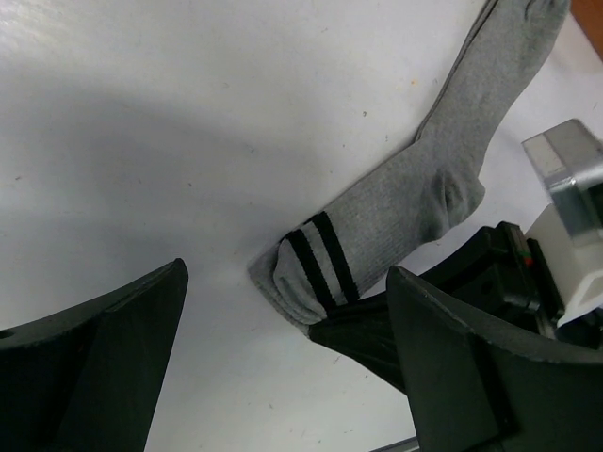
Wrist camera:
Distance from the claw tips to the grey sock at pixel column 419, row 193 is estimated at 16 centimeters.
